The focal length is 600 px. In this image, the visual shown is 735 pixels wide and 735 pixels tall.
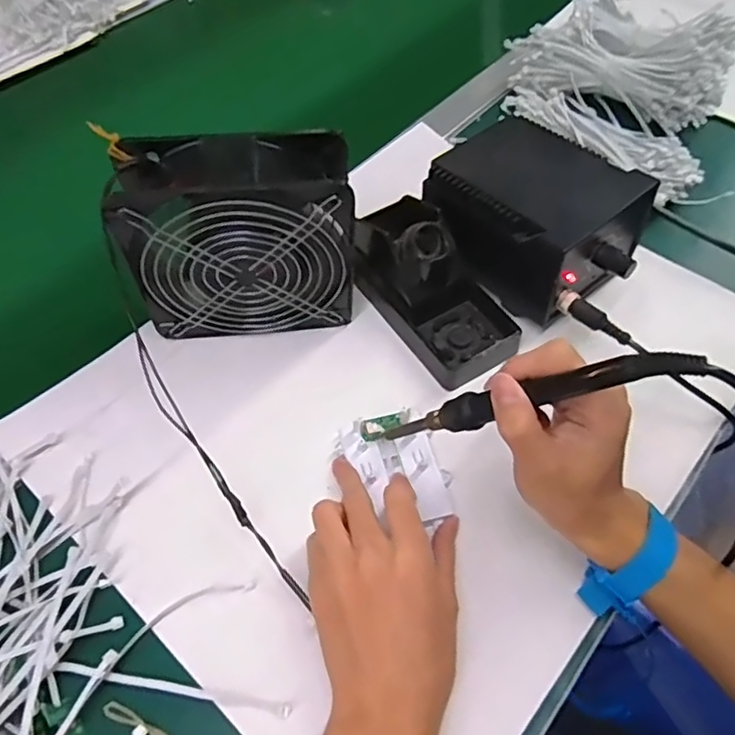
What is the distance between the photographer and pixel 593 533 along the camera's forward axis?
34.3 centimetres

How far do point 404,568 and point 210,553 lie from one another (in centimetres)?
13.5

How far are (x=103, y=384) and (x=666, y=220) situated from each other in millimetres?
470

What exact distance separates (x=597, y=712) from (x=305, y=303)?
0.431 m

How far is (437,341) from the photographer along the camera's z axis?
47.0 cm

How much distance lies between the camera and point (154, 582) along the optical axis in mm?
375

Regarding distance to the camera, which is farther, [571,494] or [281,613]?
[281,613]

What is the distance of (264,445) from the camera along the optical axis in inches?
17.43

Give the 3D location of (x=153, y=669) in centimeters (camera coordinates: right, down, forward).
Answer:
(-12.3, 17.4, 34.8)

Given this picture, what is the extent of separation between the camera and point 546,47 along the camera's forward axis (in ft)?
2.029

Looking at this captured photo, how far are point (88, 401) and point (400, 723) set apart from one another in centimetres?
30.0

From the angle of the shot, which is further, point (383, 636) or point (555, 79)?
point (555, 79)

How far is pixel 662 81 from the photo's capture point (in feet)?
1.908

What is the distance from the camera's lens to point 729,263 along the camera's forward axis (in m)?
0.495

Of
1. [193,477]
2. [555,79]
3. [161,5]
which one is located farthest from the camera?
[161,5]

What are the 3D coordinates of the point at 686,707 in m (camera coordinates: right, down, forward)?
(0.281, 0.299, 0.530)

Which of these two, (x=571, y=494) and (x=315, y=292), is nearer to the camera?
(x=571, y=494)

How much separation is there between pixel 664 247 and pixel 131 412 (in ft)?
1.487

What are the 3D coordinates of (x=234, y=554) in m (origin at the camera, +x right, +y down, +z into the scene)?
(-0.085, 0.119, 0.384)

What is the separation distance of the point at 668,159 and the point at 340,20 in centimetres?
53.5

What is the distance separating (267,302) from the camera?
441mm

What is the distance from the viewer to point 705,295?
50.9 centimetres

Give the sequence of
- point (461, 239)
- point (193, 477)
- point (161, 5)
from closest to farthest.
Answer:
point (193, 477), point (461, 239), point (161, 5)
